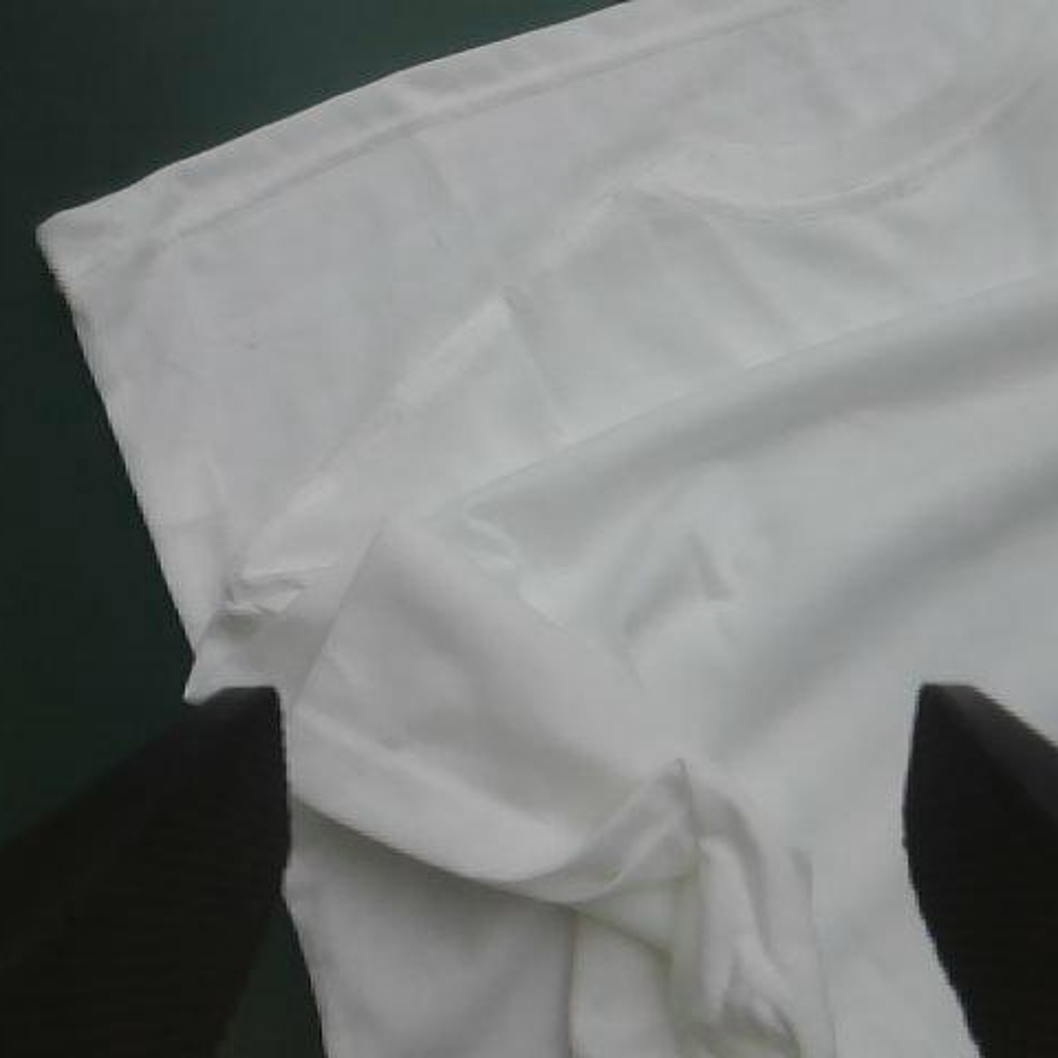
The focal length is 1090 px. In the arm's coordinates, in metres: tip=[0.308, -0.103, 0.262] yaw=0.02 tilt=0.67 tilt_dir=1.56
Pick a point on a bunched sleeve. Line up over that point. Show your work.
Bunched sleeve: at (649, 847)
Where the gripper would land: (593, 798)
Error right in the image ≈ 0.015 m
Error up in the image ≈ -0.013 m
Image right, in the arm's axes = (cos(yaw), sin(yaw)) = (cos(0.02), sin(0.02)) = (1.000, 0.020)
Image up, in the arm's axes = (-sin(yaw), cos(yaw)) = (-0.020, 1.000)
Move = error right * image right + error up * image up = 0.015 * (1.000, 0.020) + (-0.013) * (-0.020, 1.000) = (0.015, -0.013) m
New position = tip + move = (0.308, -0.103) + (0.015, -0.013) = (0.323, -0.116) m
Length of the move = sqrt(0.015^2 + (-0.013)^2) = 0.01985 m
Lined up before moving (within 0.02 m)? 0.01985 < 0.02, so yes
